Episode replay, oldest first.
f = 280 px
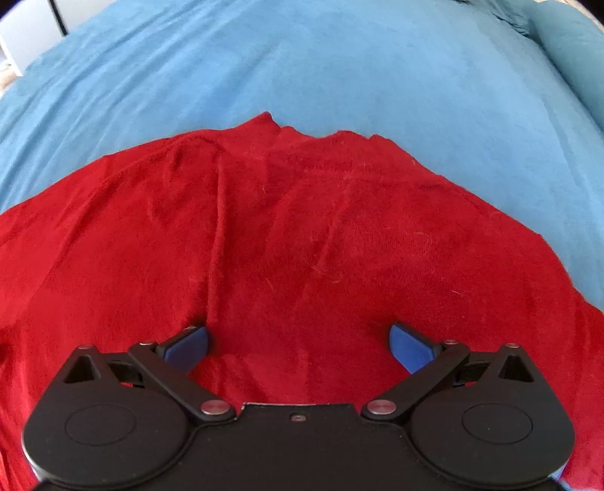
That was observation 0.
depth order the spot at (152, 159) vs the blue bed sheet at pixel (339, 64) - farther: The blue bed sheet at pixel (339, 64).
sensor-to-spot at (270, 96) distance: 19 cm.
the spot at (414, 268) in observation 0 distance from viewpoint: 14 cm.
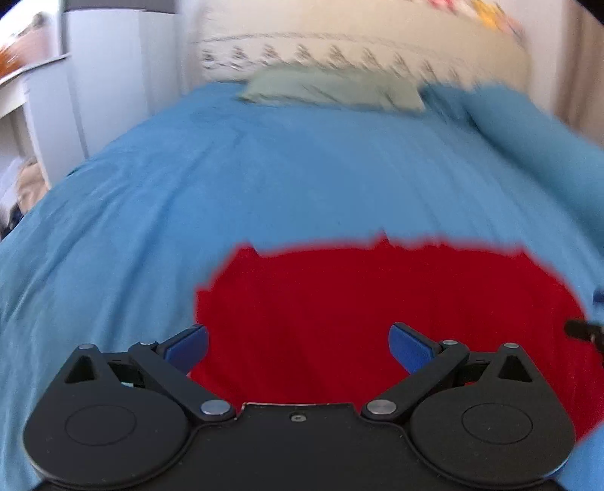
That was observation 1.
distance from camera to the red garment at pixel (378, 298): 26 cm.
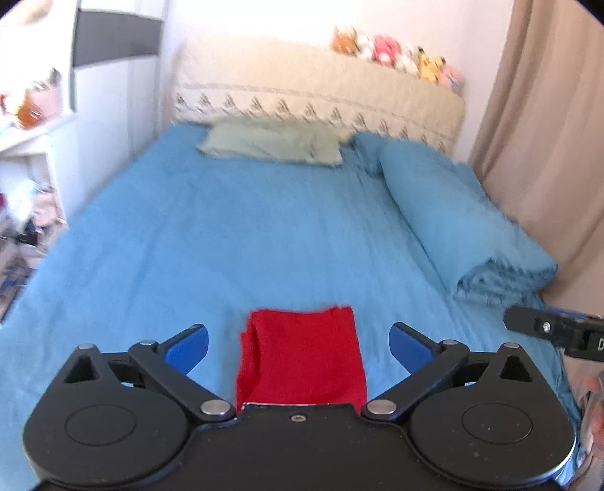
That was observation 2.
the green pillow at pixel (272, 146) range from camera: 120 cm.
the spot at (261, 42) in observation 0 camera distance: 22 cm.
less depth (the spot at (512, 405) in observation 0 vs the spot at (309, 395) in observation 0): The spot at (512, 405) in observation 0.
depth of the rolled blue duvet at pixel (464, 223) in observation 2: 74 cm.
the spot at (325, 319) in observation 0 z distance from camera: 14 cm.
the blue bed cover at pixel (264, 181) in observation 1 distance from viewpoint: 42 cm.
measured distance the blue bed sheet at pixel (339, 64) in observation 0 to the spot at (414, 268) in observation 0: 19 cm.
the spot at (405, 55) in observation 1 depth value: 102 cm.
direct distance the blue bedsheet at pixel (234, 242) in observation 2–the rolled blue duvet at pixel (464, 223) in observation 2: 68 cm.
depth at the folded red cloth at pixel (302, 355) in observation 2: 53 cm.
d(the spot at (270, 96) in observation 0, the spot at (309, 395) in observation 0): 20 cm.
